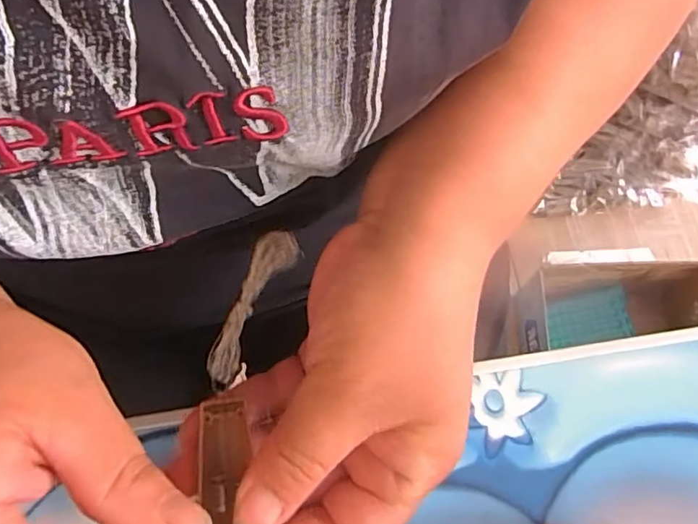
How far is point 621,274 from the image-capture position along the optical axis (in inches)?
28.80

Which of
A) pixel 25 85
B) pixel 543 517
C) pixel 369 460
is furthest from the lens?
pixel 543 517

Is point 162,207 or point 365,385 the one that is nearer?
point 365,385

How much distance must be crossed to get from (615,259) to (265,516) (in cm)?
62.5

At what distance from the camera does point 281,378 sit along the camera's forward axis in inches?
8.55

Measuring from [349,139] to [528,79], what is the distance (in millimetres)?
69

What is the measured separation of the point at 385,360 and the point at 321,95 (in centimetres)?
8.3

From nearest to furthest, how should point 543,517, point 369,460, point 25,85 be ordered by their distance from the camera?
point 25,85
point 369,460
point 543,517

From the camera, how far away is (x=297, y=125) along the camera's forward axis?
175 millimetres

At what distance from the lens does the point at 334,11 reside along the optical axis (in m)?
0.147

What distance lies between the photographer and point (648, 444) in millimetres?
244

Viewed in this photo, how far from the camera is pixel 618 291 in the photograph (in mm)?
773

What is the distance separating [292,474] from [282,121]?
0.109 metres

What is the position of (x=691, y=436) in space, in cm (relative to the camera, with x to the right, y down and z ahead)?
(15.1, 7.6, 24.4)

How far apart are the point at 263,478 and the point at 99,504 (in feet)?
0.150

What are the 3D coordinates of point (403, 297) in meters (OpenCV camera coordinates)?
(0.017, 0.010, 0.172)

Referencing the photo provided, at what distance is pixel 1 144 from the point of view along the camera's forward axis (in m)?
0.161

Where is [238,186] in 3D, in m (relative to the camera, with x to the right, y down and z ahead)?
(-0.042, -0.029, 0.212)

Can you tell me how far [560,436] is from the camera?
24.4cm

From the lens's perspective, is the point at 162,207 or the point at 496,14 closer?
the point at 496,14

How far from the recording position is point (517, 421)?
0.247 meters

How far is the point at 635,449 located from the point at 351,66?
0.204m

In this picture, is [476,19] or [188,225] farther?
[188,225]
